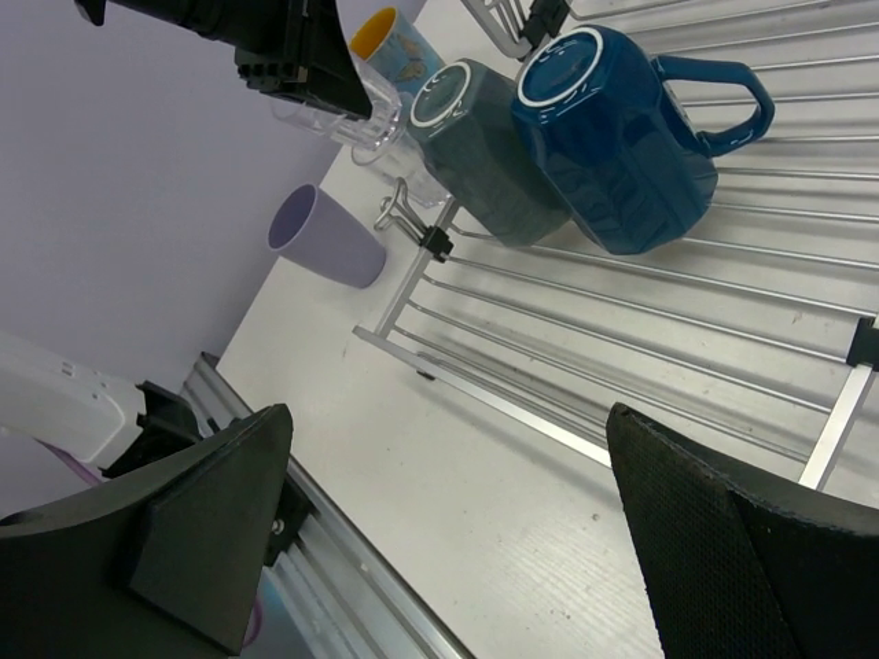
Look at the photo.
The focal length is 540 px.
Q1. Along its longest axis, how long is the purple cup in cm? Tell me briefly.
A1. Roughly 12.1 cm.

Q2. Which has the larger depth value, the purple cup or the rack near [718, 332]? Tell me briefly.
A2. Looks like the purple cup.

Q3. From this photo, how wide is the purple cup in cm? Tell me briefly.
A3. Something like 6.8 cm.

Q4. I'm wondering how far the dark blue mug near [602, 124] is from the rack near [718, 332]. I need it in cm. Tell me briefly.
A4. Roughly 15.0 cm.

